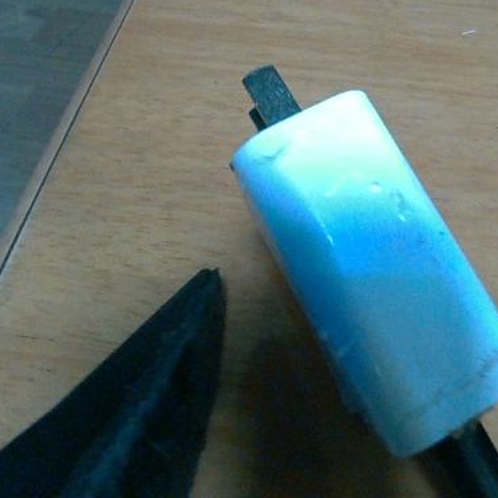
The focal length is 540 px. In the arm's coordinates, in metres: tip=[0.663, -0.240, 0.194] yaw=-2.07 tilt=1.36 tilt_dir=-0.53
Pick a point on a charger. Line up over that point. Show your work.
Charger: pixel (367, 259)
Going straight down, the gripper lands at: (378, 281)
Gap right in the picture ≈ -0.006 m
Gap up in the picture ≈ -0.010 m (measured parallel to the ground, though from here the point appears above the landing spot)
Picture right, in the arm's axes = (cos(yaw), sin(yaw)) = (cos(-2.07), sin(-2.07)) = (-0.479, -0.878)
Picture up, in the arm's axes = (-sin(yaw), cos(yaw)) = (0.878, -0.479)
Move = gap right · picture right + gap up · picture up = -0.006 · (-0.479, -0.878) + (-0.010) · (0.878, -0.479) = (-0.006, 0.010) m
New position = tip + move = (0.663, -0.240) + (-0.006, 0.010) = (0.657, -0.230) m
Length of the move = √((-0.006)² + 0.010²) = 0.012 m
Lined up already (within 0.02 m)? 0.012 < 0.02, so yes
